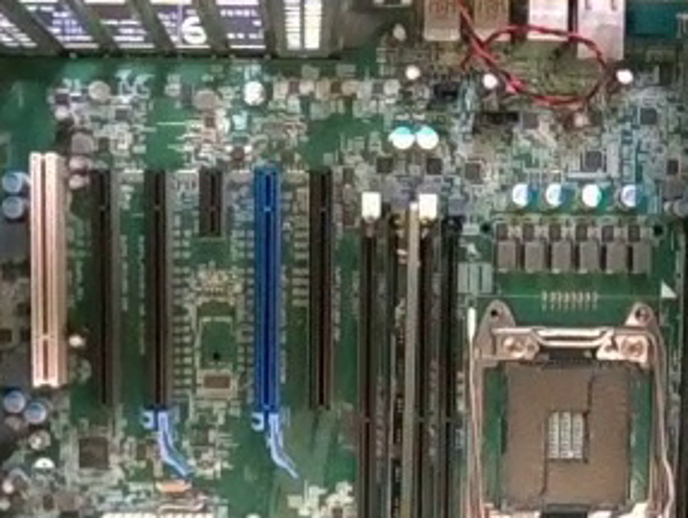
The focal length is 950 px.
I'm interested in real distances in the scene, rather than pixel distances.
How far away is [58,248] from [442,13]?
0.17m

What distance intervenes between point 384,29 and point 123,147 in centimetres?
10.8

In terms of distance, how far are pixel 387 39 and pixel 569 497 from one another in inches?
7.48

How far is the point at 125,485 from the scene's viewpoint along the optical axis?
0.36 meters

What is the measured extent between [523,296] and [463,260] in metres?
0.03

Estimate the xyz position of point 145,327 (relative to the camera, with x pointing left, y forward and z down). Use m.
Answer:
(0.076, 0.357, 0.026)

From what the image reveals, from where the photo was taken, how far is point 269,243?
1.172ft

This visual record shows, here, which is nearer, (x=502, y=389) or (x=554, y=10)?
(x=554, y=10)

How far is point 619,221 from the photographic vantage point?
1.211ft

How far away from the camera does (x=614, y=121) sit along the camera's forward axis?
14.56 inches

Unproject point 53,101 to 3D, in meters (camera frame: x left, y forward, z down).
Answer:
(0.110, 0.362, -0.059)

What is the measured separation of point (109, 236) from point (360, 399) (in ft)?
0.37

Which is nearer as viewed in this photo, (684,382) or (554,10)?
(554,10)

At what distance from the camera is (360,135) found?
1.202 feet

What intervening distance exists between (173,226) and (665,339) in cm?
19.5

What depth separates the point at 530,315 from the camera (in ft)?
1.21

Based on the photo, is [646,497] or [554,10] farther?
[646,497]

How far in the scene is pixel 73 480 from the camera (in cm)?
35.8

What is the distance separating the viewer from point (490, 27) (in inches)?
14.06

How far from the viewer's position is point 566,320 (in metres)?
0.37

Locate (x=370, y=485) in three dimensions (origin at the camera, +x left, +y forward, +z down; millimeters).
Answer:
(-10, 361, 88)
